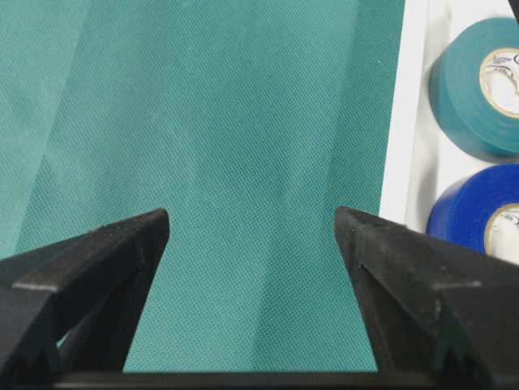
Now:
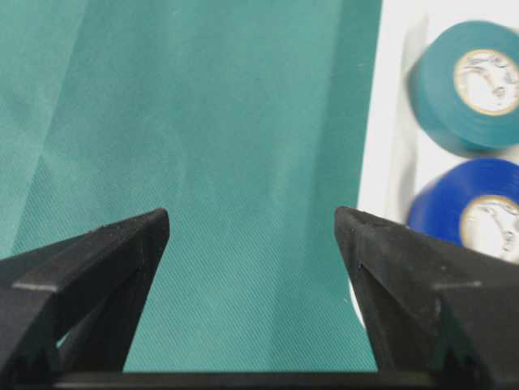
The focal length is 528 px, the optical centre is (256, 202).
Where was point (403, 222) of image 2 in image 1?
[419, 227]
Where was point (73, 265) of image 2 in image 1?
on the gripper
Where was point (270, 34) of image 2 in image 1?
[285, 29]
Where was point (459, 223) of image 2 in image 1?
[483, 231]
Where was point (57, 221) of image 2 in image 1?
[61, 223]
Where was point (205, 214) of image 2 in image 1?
[215, 217]
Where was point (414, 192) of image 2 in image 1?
[435, 197]
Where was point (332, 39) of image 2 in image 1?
[349, 35]
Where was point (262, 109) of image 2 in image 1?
[275, 107]
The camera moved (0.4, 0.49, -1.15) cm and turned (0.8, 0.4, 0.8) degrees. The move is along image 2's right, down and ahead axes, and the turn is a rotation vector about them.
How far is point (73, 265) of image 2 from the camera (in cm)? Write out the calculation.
In image 1: it moves with the camera, so can't triangulate
Depth: about 10.0 cm
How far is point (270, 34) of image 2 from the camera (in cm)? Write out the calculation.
In image 1: (285, 29)
Lens distortion: small
Corrected for the turn = (285, 29) rotated by (-0.8, -0.4, -0.8) degrees = (279, 37)
Disparity in x = 279 - 270 = 9 px, too small to triangulate
Depth: about 27.5 cm
